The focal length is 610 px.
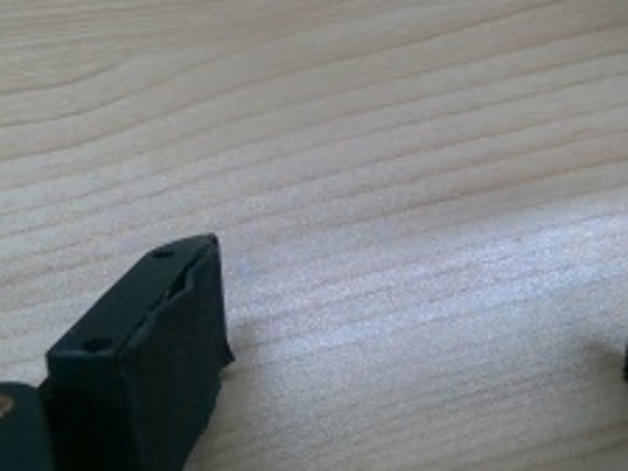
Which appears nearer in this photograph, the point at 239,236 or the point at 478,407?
the point at 478,407

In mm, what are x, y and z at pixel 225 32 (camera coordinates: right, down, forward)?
(-21, -48, 148)

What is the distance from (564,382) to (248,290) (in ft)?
0.191

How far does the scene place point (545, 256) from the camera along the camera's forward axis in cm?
11.2

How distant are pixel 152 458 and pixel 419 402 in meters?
0.048

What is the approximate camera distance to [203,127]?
0.438ft

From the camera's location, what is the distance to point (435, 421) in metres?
0.099

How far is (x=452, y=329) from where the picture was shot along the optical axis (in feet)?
0.349

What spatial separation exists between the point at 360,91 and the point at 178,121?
0.132 feet

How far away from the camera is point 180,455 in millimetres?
76

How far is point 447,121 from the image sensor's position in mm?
130

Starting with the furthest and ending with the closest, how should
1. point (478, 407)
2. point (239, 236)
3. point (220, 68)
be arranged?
point (220, 68) > point (239, 236) > point (478, 407)

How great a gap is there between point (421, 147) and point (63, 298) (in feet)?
0.248

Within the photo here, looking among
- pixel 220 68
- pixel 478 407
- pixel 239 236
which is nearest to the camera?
pixel 478 407

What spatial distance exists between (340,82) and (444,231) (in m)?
0.044

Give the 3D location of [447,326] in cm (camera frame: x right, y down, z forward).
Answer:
(2.4, 1.6, 10.7)

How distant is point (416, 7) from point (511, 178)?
5.4 cm

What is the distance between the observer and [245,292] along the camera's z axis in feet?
0.372

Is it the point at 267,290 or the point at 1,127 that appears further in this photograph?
the point at 1,127

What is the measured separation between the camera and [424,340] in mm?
106

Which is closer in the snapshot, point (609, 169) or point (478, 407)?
point (478, 407)

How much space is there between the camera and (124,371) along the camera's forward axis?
0.208ft

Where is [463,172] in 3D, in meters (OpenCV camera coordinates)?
(0.031, -0.013, 0.123)
